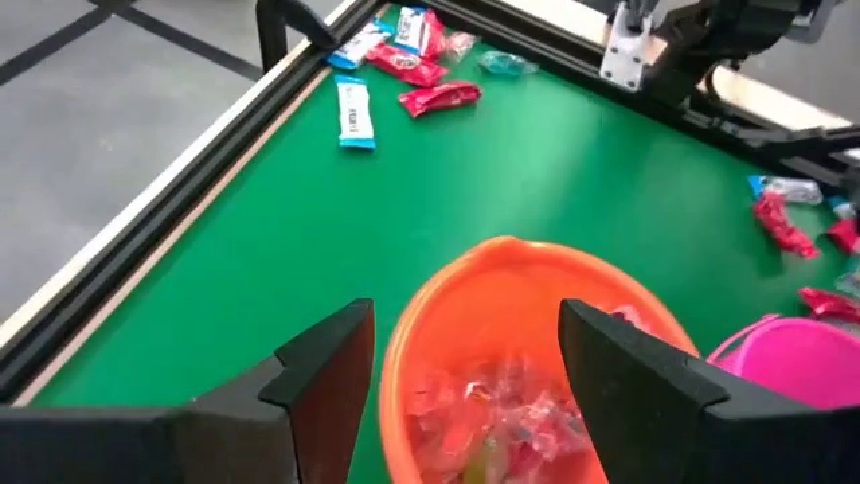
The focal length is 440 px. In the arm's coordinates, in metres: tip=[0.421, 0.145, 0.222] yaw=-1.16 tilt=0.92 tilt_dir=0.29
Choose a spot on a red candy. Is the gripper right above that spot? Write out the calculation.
Red candy: pixel (458, 93)
Where the gripper would land: (396, 448)
Error right in the picture ≈ 0.051 m
Error up in the picture ≈ 0.350 m
Picture right, in the arm's axes = (cos(yaw), sin(yaw)) = (cos(-1.16), sin(-1.16)) = (0.399, -0.917)
Picture up, in the arm's axes = (-sin(yaw), cos(yaw)) = (0.917, 0.399)
Move = error right · picture right + error up · picture up = 0.051 · (0.399, -0.917) + 0.350 · (0.917, 0.399) = (0.341, 0.093) m
New position = tip + move = (0.421, 0.145) + (0.341, 0.093) = (0.762, 0.238) m
Length of the move = √(0.341² + 0.093²) = 0.353 m
Lined up (within 0.02 m)? 0.353 ≥ 0.02, so no
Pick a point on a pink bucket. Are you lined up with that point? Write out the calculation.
Pink bucket: pixel (796, 355)
Where the gripper would land: (396, 448)
Error right in the picture ≈ 0.261 m
Error up in the picture ≈ 0.050 m
Picture right, in the arm's axes = (cos(yaw), sin(yaw)) = (cos(-1.16), sin(-1.16)) = (0.399, -0.917)
Picture up, in the arm's axes = (-sin(yaw), cos(yaw)) = (0.917, 0.399)
Move = error right · picture right + error up · picture up = 0.261 · (0.399, -0.917) + 0.050 · (0.917, 0.399) = (0.150, -0.219) m
New position = tip + move = (0.421, 0.145) + (0.150, -0.219) = (0.571, -0.074) m
Length of the move = √(0.150² + (-0.219)²) = 0.265 m
Lined up (within 0.02 m)? 0.265 ≥ 0.02, so no
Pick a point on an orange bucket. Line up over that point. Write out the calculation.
Orange bucket: pixel (481, 311)
Where the gripper would land: (396, 448)
Error right in the picture ≈ 0.040 m
Error up in the picture ≈ 0.063 m
Picture right, in the arm's axes = (cos(yaw), sin(yaw)) = (cos(-1.16), sin(-1.16)) = (0.399, -0.917)
Picture up, in the arm's axes = (-sin(yaw), cos(yaw)) = (0.917, 0.399)
Move = error right · picture right + error up · picture up = 0.040 · (0.399, -0.917) + 0.063 · (0.917, 0.399) = (0.074, -0.012) m
New position = tip + move = (0.421, 0.145) + (0.074, -0.012) = (0.495, 0.133) m
Length of the move = √(0.074² + (-0.012)²) = 0.075 m
Lined up already (within 0.02 m)? 0.075 ≥ 0.02, so no
